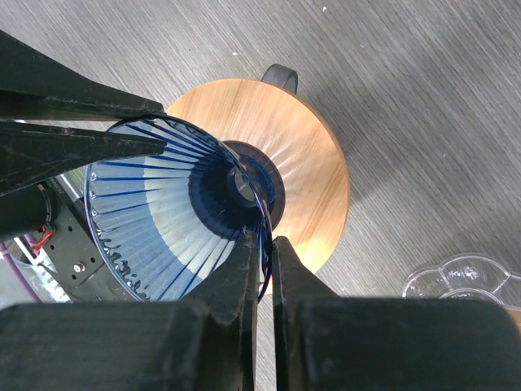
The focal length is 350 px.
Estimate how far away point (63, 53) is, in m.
0.323
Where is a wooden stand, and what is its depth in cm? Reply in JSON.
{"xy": [245, 110], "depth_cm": 17.6}
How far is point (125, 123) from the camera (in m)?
0.128
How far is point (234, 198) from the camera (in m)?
0.204
